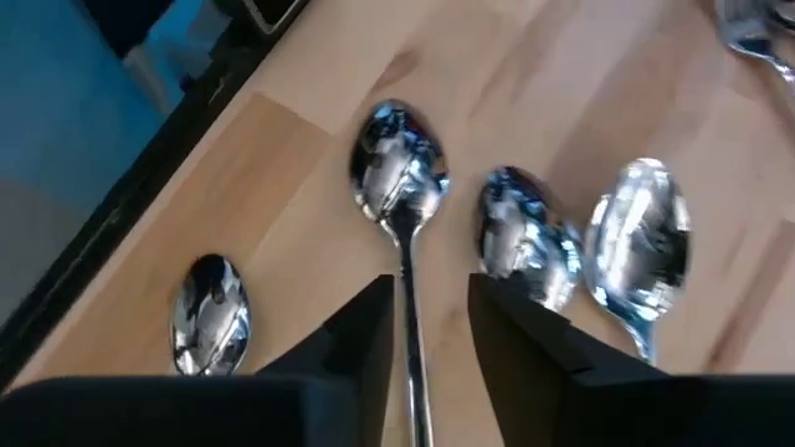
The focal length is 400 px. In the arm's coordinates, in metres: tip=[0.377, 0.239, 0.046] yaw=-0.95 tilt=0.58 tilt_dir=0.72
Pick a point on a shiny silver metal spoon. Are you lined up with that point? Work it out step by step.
Shiny silver metal spoon: pixel (639, 227)
Spot straight below the gripper: (433, 300)
Error right in the image ≈ 0.083 m
Error up in the image ≈ 0.028 m
Image right, in the arm's axes = (cos(yaw), sin(yaw)) = (cos(-0.95), sin(-0.95)) = (0.582, -0.813)
Image up, in the arm's axes = (-sin(yaw), cos(yaw)) = (0.813, 0.582)
Move = error right * image right + error up * image up = 0.083 * (0.582, -0.813) + 0.028 * (0.813, 0.582) = (0.071, -0.051) m
New position = tip + move = (0.377, 0.239) + (0.071, -0.051) = (0.448, 0.188) m
Length of the move = sqrt(0.071^2 + (-0.051)^2) = 0.087 m
Lined up (within 0.02 m)? 0.087 >= 0.02, so no
